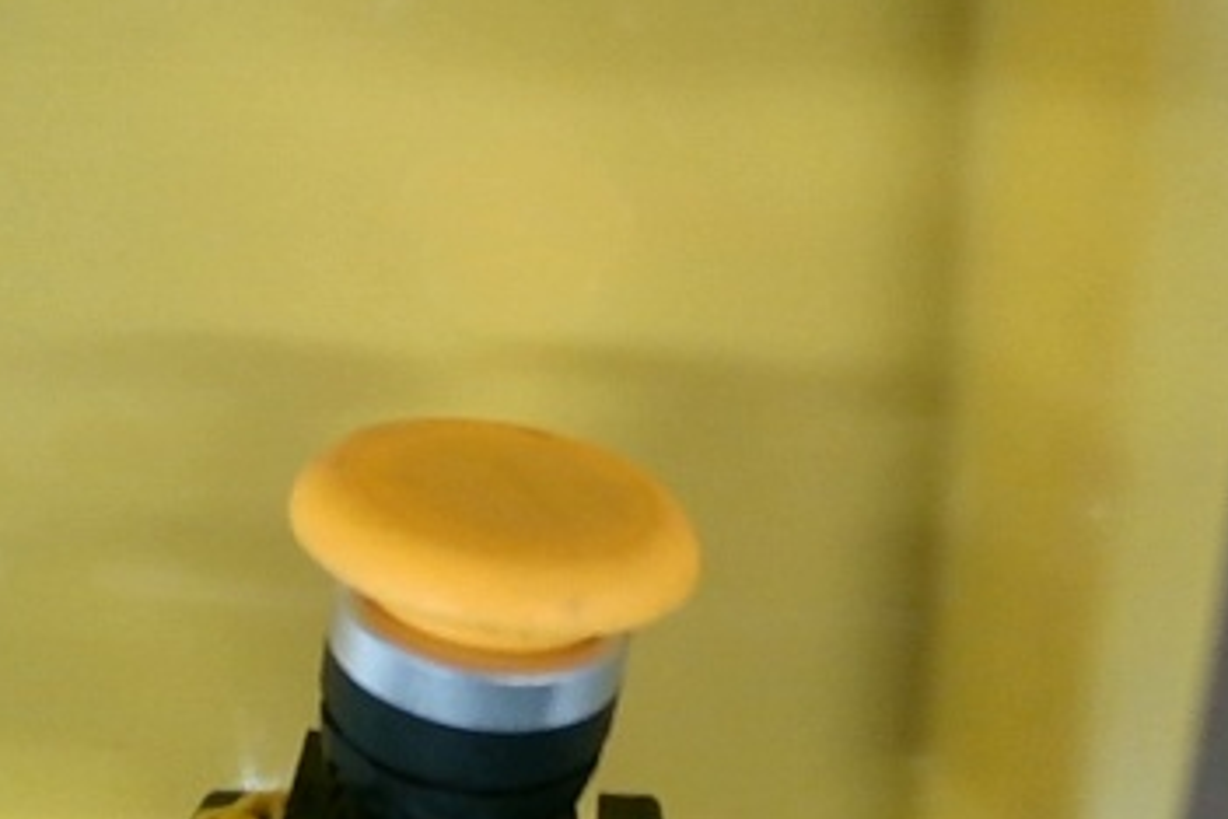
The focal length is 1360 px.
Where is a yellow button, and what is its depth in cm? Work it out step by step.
Position in the image: (505, 540)
Opposite edges: (299, 537), (694, 537)
Size in the image = 694 - 299 = 395 px
Actual size: about 3.8 cm
Depth = focal length * actual size / size in the image = 1360 * 3.8 / 395 = 13.1 cm
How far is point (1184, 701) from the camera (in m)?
0.167
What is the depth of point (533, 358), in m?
0.175
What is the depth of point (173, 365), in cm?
17.6
